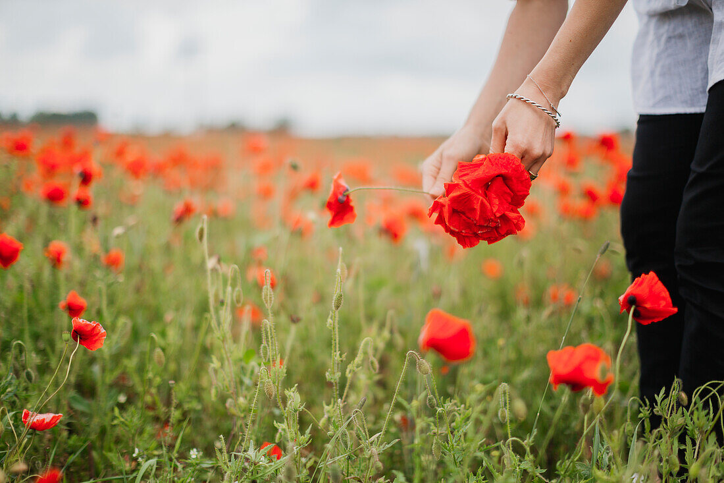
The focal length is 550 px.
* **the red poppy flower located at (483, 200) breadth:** 10.5 cm
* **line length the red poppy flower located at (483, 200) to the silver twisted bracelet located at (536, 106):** 14.6 cm
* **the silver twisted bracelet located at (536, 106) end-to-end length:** 6.5 cm
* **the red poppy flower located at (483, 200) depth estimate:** 56.3 cm
